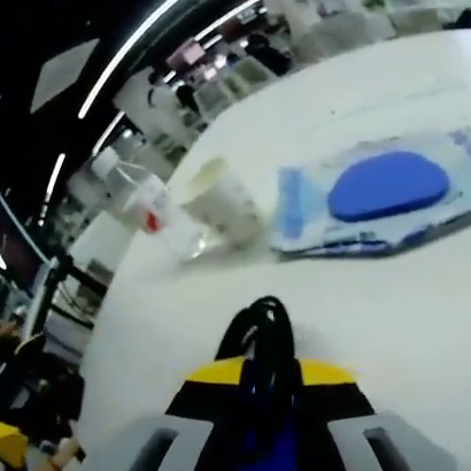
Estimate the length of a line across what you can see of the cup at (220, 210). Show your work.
Actual span ~ 5.2 cm
Opposite edges: (206, 225), (244, 186)
Apparent span = sqrt((244 - 206)**2 + (225 - 186)**2) = 54 px
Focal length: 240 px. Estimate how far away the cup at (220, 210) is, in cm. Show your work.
Depth = focal length * actual span / apparent span = 240 * 5.2 / 54 = 23.1 cm
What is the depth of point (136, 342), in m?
0.28
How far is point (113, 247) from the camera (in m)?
1.62
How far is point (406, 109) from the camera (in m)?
0.25
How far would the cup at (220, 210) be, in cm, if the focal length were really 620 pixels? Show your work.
Depth = focal length * actual span / apparent span = 620 * 5.2 / 54 = 59.7 cm
